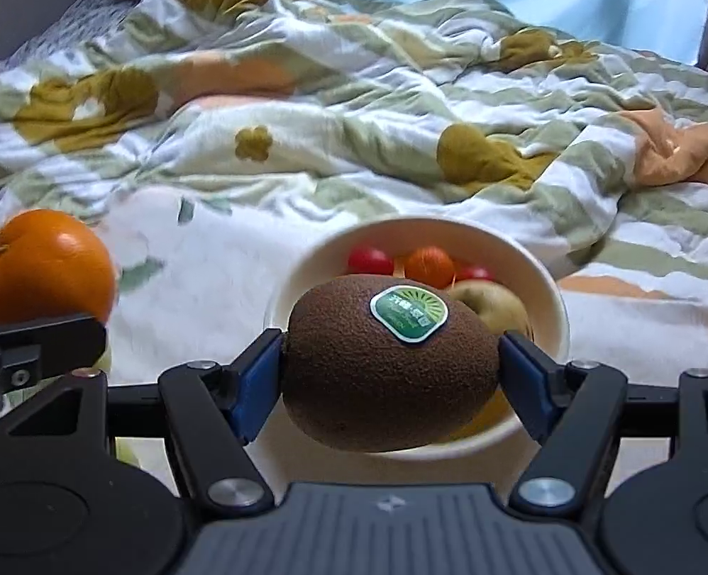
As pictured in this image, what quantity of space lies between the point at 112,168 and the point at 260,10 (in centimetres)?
43.9

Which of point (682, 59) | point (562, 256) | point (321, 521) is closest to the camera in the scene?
point (321, 521)

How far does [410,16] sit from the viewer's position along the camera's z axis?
1115mm

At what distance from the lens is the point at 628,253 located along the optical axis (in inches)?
25.30

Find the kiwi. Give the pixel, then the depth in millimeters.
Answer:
(389, 364), 118 millimeters

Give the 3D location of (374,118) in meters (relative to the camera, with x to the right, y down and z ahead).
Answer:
(0.031, -0.273, 0.825)

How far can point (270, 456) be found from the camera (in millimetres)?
315

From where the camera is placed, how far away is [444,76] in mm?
972

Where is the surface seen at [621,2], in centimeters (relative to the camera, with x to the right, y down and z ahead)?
(72.6, -75.8, 114.9)

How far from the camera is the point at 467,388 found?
0.121 metres

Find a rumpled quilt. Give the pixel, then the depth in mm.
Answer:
(453, 133), 750 mm

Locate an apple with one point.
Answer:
[496, 307]

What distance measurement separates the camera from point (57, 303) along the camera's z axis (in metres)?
0.143

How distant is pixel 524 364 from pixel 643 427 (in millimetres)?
34

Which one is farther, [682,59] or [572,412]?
[682,59]

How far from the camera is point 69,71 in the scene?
948 mm

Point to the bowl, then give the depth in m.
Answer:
[552, 303], 0.335 m

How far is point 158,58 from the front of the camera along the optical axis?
37.32 inches

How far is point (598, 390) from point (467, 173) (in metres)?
0.683

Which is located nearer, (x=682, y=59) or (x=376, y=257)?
(x=376, y=257)

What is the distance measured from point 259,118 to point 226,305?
0.523 meters
